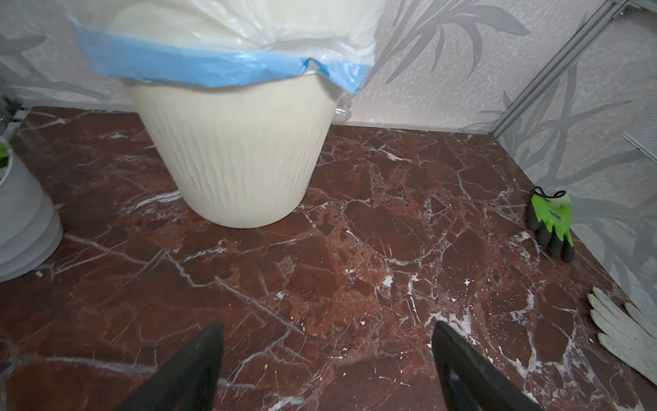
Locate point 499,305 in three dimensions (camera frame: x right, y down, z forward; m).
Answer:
(0.303, 0.166, 0.405)

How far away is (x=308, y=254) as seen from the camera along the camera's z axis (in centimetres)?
36.6

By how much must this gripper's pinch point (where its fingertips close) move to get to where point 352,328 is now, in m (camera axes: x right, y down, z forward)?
(0.037, 0.112, 0.230)

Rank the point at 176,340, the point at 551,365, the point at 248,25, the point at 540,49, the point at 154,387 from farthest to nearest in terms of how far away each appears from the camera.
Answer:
the point at 540,49
the point at 551,365
the point at 176,340
the point at 248,25
the point at 154,387

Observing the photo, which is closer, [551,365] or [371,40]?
[371,40]

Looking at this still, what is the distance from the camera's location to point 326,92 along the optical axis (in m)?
0.21

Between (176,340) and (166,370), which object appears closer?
(166,370)

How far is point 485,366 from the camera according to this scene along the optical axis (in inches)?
2.69

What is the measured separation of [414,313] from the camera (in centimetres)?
35.9

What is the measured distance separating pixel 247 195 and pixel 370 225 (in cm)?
23.4

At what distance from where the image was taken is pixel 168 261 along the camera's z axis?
12.24 inches

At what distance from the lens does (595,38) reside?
0.56 m

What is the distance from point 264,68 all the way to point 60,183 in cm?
38.8

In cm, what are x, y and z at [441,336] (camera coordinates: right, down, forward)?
(4.3, 4.7, 8.7)

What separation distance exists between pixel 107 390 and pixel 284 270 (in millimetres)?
212

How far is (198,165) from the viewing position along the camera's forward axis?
0.805 feet

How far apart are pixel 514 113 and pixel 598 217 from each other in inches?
13.58

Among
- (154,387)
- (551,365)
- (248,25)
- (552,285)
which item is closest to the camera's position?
(154,387)

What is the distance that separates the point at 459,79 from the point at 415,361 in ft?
2.09

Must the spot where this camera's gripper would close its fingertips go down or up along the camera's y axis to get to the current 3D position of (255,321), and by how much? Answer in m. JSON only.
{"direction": "down", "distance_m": 0.091}

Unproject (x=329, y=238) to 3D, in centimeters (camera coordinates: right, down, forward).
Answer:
(0.3, 5.4, 39.2)

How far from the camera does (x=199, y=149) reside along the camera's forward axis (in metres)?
0.22

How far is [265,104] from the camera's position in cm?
18.9

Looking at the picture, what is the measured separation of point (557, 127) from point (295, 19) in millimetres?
844

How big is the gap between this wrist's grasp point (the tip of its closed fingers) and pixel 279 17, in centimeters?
16.6

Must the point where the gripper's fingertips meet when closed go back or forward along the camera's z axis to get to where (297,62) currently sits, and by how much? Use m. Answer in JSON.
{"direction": "forward", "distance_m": 0.076}

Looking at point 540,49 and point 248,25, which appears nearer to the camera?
point 248,25
